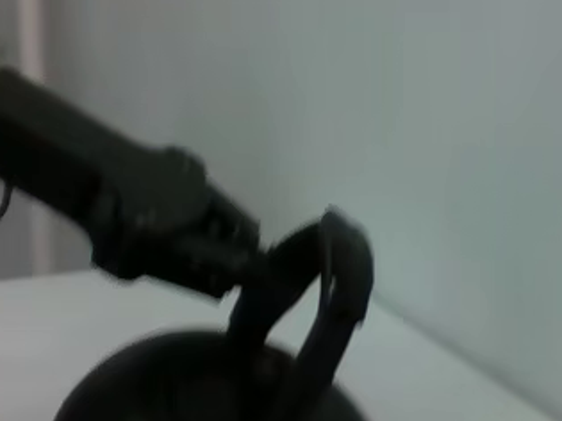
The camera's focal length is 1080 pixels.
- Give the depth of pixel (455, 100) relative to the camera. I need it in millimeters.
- Somewhere near 631 mm.
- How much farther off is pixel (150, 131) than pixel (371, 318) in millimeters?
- By about 356 mm.
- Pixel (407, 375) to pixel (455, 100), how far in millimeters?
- I get 164 mm.
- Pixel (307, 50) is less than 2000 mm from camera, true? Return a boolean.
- True
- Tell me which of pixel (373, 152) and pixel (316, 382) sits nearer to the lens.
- Pixel (316, 382) sits closer.
